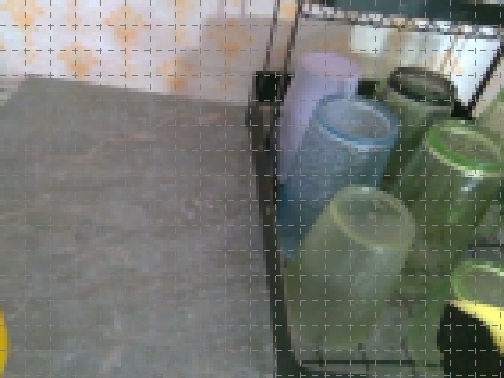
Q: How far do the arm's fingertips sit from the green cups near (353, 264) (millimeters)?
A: 219 mm
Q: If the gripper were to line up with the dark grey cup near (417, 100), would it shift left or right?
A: right
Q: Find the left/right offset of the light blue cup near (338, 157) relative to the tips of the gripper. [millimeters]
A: right 88 mm
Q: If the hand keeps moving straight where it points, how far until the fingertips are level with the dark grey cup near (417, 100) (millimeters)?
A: 303 mm
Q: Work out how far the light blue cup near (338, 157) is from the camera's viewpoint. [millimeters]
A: 332 mm
